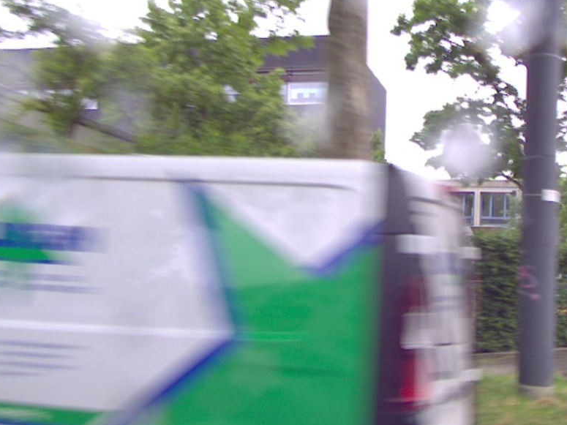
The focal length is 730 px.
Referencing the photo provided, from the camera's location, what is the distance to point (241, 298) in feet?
9.37

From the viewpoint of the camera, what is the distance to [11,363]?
10.4 ft

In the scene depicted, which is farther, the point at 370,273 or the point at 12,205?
the point at 12,205

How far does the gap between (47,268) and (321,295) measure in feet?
3.94

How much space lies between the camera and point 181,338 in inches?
114

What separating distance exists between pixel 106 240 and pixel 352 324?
3.57 feet

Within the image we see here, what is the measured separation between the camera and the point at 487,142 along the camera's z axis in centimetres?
1793

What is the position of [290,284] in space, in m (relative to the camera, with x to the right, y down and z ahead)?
(0.03, 0.27, 2.80)

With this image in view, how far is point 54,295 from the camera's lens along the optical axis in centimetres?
315

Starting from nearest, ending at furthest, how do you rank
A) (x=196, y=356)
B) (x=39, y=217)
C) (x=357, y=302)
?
(x=357, y=302) → (x=196, y=356) → (x=39, y=217)

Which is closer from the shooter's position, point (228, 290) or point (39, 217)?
point (228, 290)

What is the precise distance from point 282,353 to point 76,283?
95 cm

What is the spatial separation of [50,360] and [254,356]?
0.91 m

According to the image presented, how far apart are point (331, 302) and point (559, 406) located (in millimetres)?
5234

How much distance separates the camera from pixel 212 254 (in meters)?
2.92

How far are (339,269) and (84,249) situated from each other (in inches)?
43.0

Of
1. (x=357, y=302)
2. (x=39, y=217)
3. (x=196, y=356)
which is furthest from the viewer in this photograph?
(x=39, y=217)

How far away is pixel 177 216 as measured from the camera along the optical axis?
118 inches

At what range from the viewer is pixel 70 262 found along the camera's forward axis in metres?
3.14

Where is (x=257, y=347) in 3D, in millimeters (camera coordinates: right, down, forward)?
(-95, 503, 2795)

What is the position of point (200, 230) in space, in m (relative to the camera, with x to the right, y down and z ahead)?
(-0.32, 0.07, 2.96)

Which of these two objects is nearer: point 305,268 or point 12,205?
point 305,268

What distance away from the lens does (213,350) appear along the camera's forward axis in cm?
286
